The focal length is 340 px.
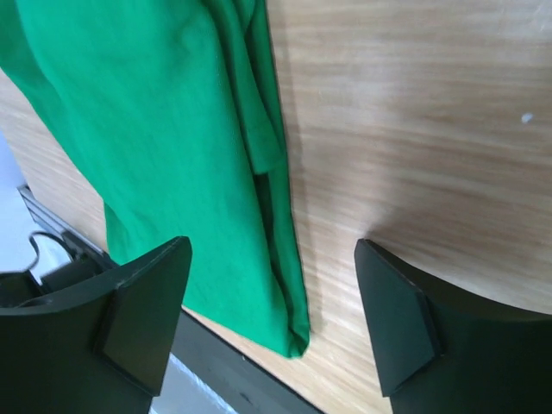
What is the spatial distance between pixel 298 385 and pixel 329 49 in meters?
0.229

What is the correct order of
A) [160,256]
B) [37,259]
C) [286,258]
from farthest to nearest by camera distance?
[37,259] → [286,258] → [160,256]

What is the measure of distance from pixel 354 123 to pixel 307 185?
0.129 ft

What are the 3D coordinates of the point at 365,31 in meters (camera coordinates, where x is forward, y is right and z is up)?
(0.111, 0.029, 0.058)

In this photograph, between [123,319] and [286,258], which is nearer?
[123,319]

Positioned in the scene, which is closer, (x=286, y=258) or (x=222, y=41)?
(x=222, y=41)

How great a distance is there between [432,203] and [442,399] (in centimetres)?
6.6

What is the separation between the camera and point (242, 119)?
5.66 inches

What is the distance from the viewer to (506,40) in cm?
8.8

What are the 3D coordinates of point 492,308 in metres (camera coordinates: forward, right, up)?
(0.074, 0.048, -0.023)

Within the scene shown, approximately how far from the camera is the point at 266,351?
0.260m

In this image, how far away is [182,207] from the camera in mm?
201

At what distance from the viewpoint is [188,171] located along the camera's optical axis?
177 mm

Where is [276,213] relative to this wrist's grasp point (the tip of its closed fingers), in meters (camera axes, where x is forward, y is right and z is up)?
(0.018, 0.002, 0.015)

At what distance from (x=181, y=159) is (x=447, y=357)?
147 mm

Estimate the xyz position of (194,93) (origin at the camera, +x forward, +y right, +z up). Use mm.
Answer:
(146, -36, 49)

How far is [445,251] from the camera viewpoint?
126 millimetres

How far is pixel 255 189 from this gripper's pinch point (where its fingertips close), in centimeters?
3.1

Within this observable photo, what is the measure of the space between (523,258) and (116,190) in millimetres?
250

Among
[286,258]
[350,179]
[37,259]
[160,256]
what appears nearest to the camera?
[160,256]

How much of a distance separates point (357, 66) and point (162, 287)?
0.333ft

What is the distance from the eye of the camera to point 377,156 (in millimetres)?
127

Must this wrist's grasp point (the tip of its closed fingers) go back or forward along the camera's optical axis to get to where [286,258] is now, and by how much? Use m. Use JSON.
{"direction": "forward", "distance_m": 0.030}

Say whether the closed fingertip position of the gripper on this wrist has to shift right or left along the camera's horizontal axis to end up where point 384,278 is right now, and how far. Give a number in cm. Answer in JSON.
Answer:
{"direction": "right", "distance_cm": 3.8}

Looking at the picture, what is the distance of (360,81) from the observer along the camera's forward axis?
0.119 m

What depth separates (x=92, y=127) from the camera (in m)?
0.225

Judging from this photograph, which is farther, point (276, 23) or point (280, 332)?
point (280, 332)
